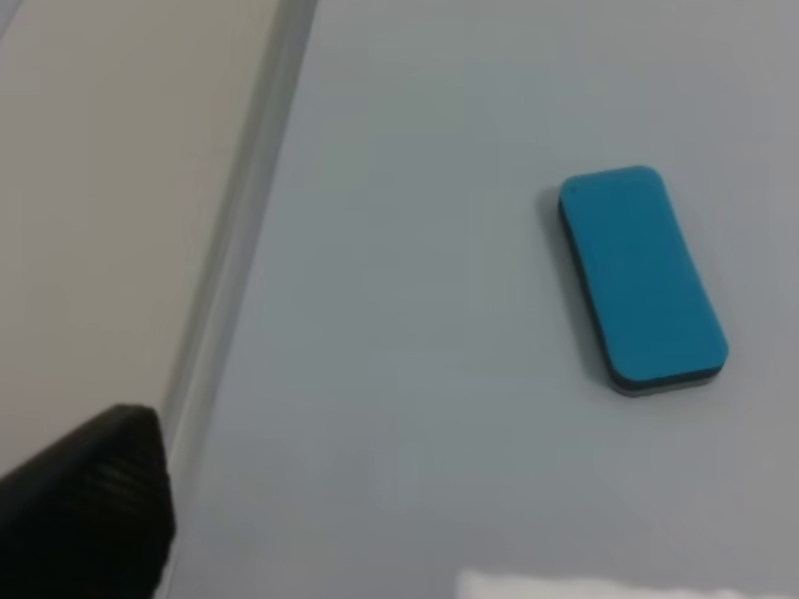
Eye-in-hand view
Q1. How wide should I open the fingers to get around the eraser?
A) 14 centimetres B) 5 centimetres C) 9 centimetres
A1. B)

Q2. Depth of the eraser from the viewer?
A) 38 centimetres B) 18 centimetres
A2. A)

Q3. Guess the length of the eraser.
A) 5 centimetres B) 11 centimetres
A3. B)

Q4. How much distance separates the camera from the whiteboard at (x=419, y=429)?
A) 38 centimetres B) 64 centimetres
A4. A)

